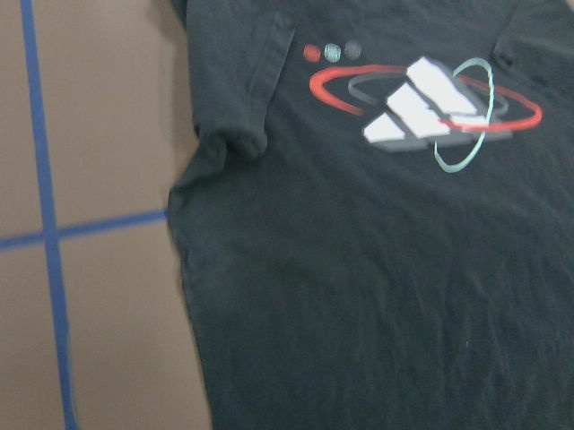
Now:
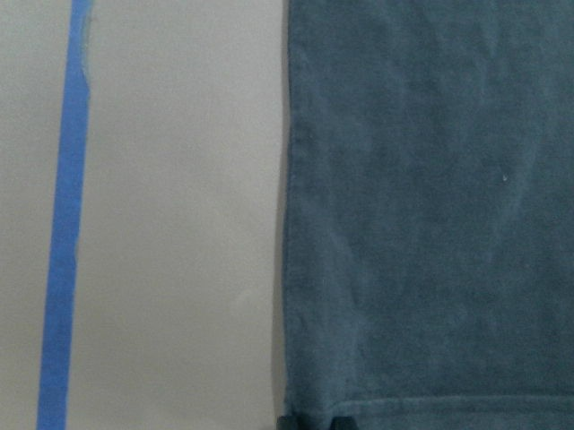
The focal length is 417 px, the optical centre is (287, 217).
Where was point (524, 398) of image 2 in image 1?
out of view
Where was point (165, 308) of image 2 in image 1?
out of view
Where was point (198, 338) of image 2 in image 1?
out of view
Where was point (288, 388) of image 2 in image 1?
out of view
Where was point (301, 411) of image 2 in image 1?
out of view
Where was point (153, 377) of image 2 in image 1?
out of view
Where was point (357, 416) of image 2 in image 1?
out of view
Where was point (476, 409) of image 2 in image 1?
out of view
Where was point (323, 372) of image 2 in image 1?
out of view
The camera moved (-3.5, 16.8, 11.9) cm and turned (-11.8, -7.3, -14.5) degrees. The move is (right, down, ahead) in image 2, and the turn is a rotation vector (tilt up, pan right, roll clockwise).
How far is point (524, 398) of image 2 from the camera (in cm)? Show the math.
In image 1: out of view, so can't triangulate
Depth by eye: about 17.7 cm
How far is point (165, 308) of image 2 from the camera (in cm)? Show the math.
In image 1: out of view, so can't triangulate
Depth by eye: about 16.1 cm
